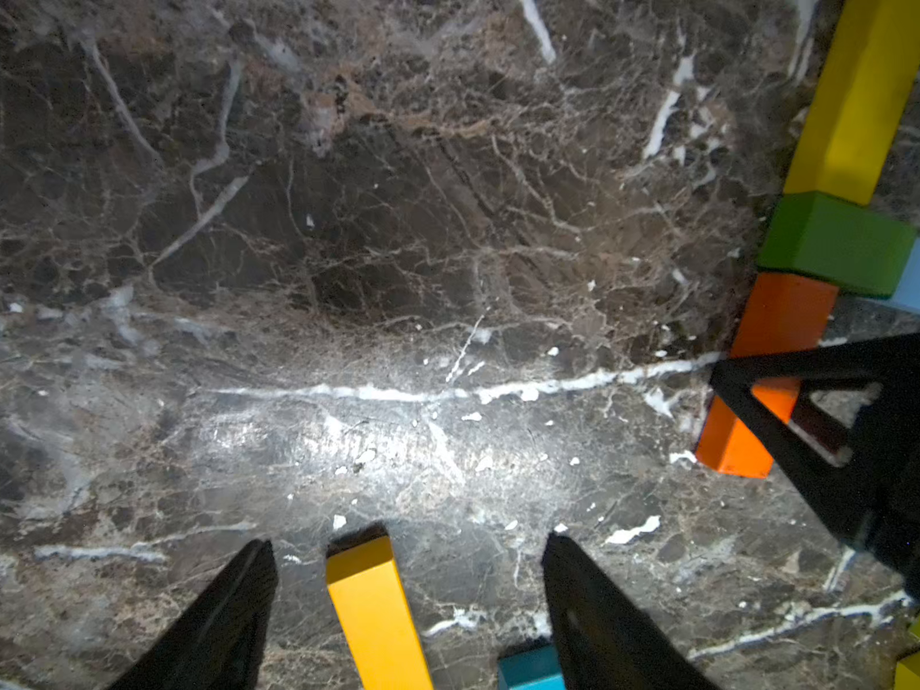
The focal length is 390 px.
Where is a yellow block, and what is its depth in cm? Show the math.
Position in the image: (361, 571)
Endpoints: (343, 631), (409, 612)
Span in pixels = sqrt((409 - 343)^2 + (631 - 612)^2) = 69 px
Real span: about 2.8 cm
Distance from the camera = focal length * real span / span in pixels = 390 * 2.8 / 69 = 15.8 cm
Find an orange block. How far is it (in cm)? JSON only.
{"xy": [790, 303], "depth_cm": 16.8}
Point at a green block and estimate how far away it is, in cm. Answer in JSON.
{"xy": [828, 240], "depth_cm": 16.4}
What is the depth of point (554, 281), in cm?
16.4
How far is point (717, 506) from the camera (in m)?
0.204
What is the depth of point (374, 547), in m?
0.169
